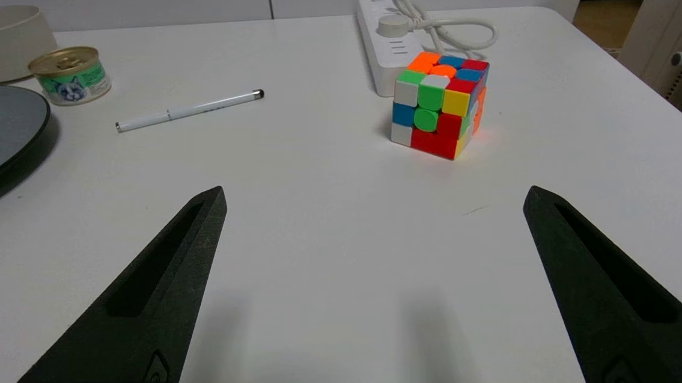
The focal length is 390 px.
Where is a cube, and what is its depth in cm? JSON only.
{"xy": [440, 104], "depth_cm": 28.7}
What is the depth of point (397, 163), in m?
0.308
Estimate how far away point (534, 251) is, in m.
0.234
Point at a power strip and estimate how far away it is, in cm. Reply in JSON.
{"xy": [384, 51], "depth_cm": 40.7}
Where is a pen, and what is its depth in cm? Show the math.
Pixel: (190, 110)
Opposite edges: (116, 128), (263, 93)
Size in pixels = sqrt((263 - 116)**2 + (128 - 93)**2) = 151 px
Actual size ~ 14.1 cm
Depth = focal length * actual size / size in pixels = 390 * 14.1 / 151 = 36.4 cm
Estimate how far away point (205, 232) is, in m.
0.110
